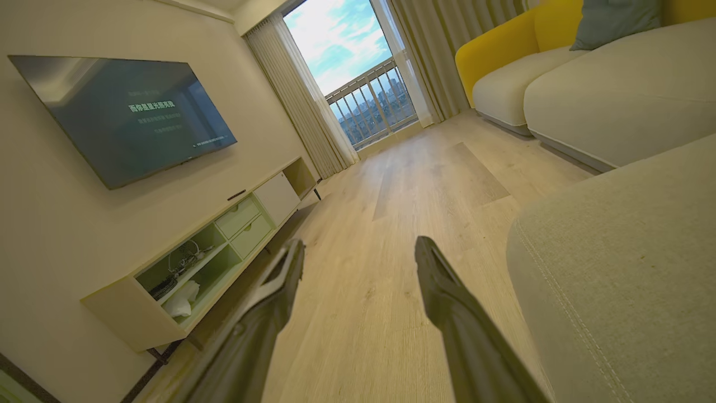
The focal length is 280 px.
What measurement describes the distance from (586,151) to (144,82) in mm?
2414

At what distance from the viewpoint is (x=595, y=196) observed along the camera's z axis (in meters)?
0.390

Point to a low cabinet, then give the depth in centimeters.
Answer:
(212,252), 151.1 centimeters

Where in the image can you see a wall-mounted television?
(128, 111)

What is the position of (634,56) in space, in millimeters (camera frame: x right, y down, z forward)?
(889, -468, 853)

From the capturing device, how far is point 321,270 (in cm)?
144.8

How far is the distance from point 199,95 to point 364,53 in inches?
85.93

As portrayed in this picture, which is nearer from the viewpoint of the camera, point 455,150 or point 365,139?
point 455,150

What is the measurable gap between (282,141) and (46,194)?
2290mm

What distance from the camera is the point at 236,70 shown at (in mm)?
3014

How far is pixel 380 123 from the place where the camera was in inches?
151.12

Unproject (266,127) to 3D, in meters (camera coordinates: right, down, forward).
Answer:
(-1.015, -0.824, 3.100)

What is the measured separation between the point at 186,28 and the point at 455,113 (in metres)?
2.994

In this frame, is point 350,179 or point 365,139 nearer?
point 350,179

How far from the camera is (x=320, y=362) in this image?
0.885 metres

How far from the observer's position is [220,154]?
2.269m

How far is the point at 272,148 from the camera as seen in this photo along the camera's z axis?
302.4cm

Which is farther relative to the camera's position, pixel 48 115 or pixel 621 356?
pixel 48 115

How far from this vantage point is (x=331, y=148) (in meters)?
3.767
